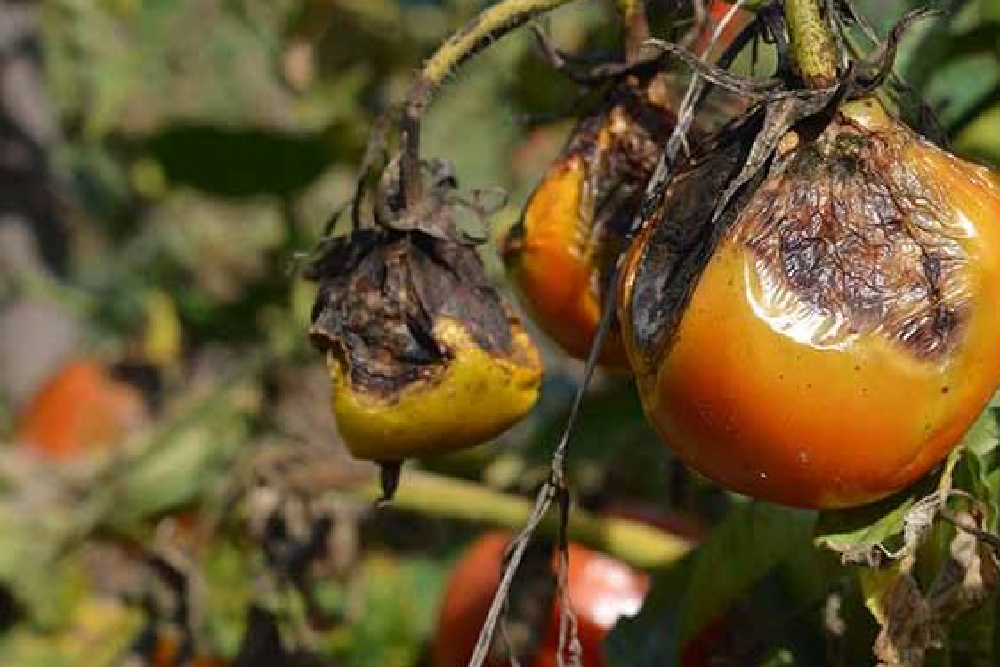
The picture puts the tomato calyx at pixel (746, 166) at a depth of 445 mm.
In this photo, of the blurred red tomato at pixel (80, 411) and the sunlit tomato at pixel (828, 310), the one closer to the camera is the sunlit tomato.
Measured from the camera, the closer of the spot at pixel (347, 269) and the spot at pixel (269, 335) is the spot at pixel (347, 269).
